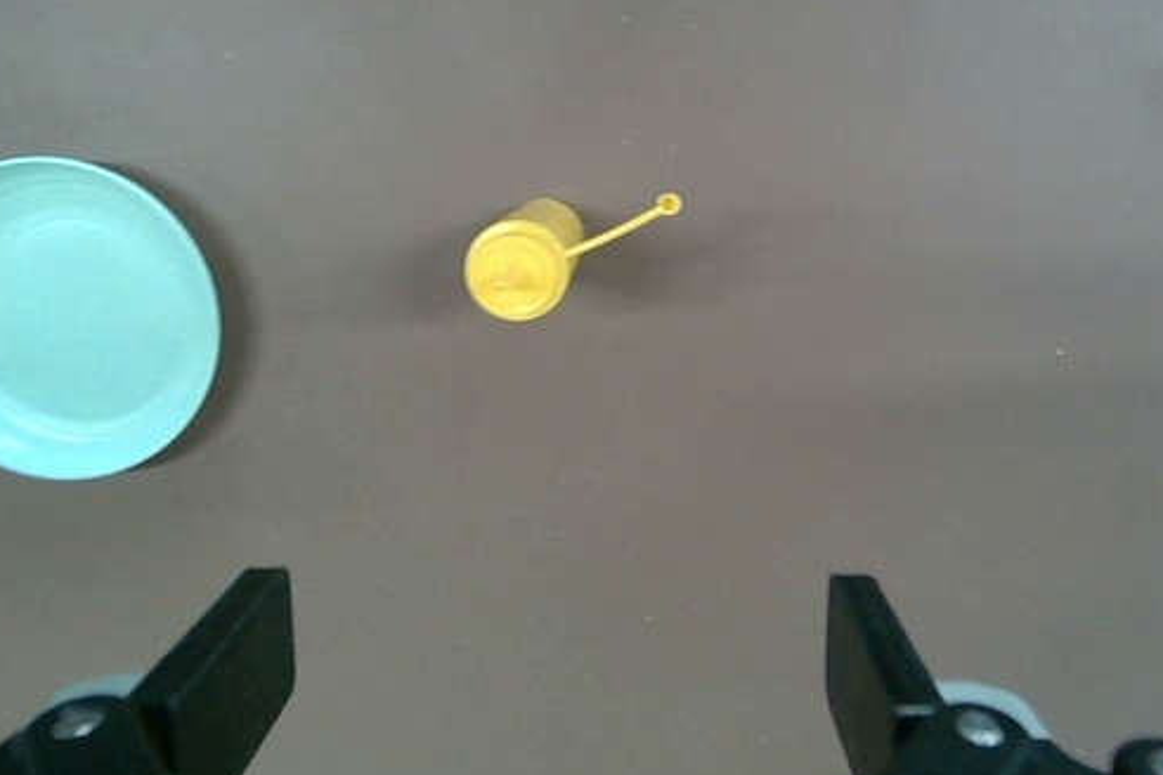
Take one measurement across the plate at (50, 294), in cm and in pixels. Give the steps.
Real size ≈ 19.8 cm
Edges: (52, 157), (52, 478)
Size in the image = 478 − 157 = 321 px
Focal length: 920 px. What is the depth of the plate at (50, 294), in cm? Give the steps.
Depth = focal length × real size / size in the image = 920 × 19.8 / 321 = 56.7 cm
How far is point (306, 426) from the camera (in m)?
0.582
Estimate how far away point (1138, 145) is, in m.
0.557
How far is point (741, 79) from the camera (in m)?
0.551
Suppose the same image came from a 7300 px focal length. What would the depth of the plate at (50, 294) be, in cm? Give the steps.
Depth = focal length × real size / size in the image = 7300 × 19.8 / 321 = 450.3 cm
